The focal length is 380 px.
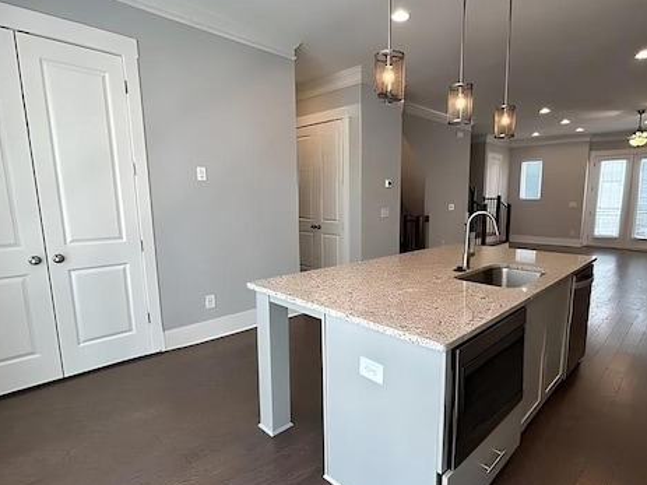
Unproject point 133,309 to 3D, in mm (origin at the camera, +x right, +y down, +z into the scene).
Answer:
(-1431, 521, 3087)

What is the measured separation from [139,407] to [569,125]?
8359mm

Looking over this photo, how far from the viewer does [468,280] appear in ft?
7.06

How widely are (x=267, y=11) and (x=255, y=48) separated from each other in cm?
45

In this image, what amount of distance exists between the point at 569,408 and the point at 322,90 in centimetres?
412

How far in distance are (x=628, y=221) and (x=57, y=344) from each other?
10182mm

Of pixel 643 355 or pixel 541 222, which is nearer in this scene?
pixel 643 355

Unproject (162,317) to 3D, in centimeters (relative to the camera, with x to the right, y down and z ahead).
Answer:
(-128, 62, 323)

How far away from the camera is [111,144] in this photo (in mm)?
2897

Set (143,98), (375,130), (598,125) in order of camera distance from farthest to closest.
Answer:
(598,125), (375,130), (143,98)

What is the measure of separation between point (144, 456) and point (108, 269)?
1459 mm

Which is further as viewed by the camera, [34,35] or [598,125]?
[598,125]

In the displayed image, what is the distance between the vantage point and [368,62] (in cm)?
401

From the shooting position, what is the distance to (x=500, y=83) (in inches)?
181

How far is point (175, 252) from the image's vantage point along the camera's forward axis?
324 cm

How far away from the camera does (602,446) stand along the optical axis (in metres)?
1.78

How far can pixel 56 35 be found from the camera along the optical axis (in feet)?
8.71

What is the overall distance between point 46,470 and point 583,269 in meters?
3.20

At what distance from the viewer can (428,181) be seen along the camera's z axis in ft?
20.5

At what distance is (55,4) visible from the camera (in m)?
2.65

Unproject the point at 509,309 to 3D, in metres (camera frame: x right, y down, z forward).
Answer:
(0.75, 0.27, 1.43)

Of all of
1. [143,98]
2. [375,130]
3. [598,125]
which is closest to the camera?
[143,98]

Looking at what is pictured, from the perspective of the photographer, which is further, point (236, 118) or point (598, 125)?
point (598, 125)
